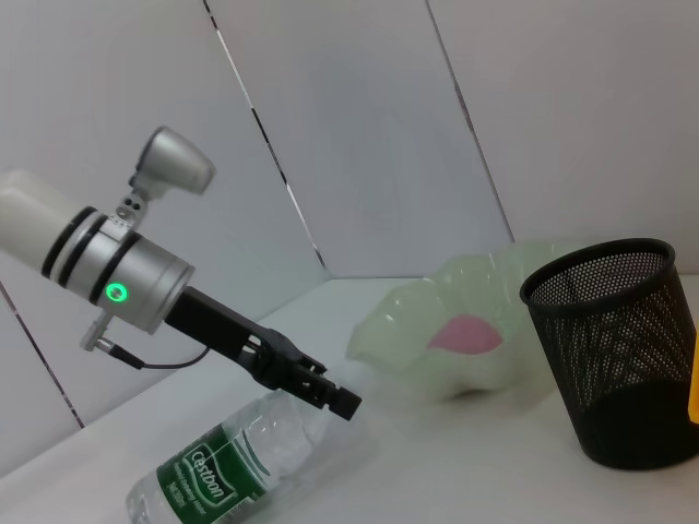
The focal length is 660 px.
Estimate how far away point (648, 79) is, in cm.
50.0
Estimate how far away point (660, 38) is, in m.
0.479
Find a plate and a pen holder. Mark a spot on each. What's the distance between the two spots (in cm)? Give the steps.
Plate: pixel (382, 340), depth ≈ 58.8 cm
Pen holder: pixel (617, 349), depth ≈ 34.4 cm
Difference across the image ≈ 11.4 cm
Depth difference = 58.8 - 34.4 = 24.4 cm
Distance = √(difference across the image² + depth difference²) = √(11.4² + 24.4²) = 26.9 cm
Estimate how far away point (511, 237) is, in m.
0.692
